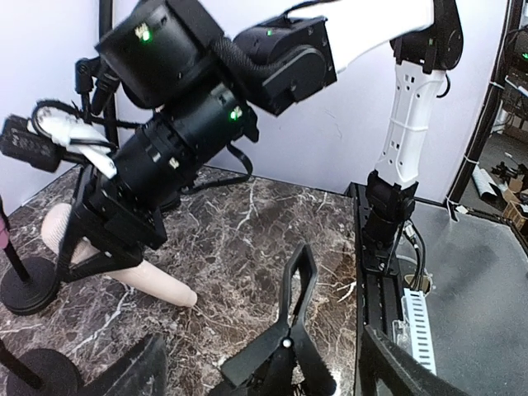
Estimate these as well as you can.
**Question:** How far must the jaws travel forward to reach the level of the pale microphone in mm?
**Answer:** I'd say 162 millimetres.

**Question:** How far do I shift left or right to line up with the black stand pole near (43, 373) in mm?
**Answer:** Close to 256 millimetres left.

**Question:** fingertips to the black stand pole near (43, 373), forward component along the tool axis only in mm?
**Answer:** That'd be 56 millimetres.

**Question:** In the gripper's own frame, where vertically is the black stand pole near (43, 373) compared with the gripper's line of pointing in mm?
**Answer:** A correction of 192 millimetres down.

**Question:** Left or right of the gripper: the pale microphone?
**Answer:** Easy: left.

